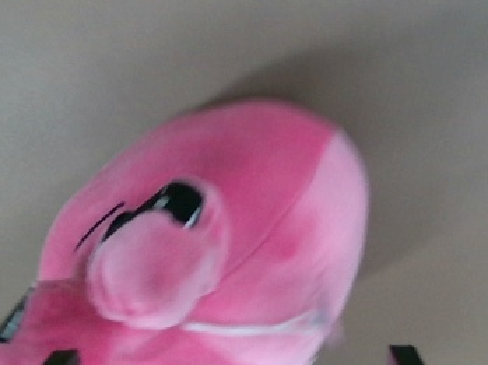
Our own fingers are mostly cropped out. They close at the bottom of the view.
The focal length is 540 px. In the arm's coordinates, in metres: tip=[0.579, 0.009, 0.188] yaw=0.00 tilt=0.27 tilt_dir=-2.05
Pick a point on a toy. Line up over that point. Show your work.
Toy: at (199, 267)
Going straight down, the gripper lands at: (263, 252)
Gap right in the picture ≈ -0.021 m
Gap up in the picture ≈ 0.005 m (measured parallel to the ground, though from here the point appears below the landing spot)
Picture right, in the arm's axes = (cos(yaw), sin(yaw)) = (cos(0.00), sin(0.00)) = (1.000, 0.000)
Picture up, in the arm's axes = (-sin(yaw), cos(yaw)) = (0.000, 1.000)
Move = gap right * picture right + gap up * picture up = -0.021 * (1.000, 0.000) + 0.005 * (0.000, 1.000) = (-0.021, 0.005) m
Target = tip + move = (0.579, 0.009) + (-0.021, 0.005) = (0.558, 0.014) m
Length of the move = sqrt((-0.021)^2 + 0.005^2) = 0.022 m
Lined up before moving (within 0.02 m)? 0.022 >= 0.02, so no
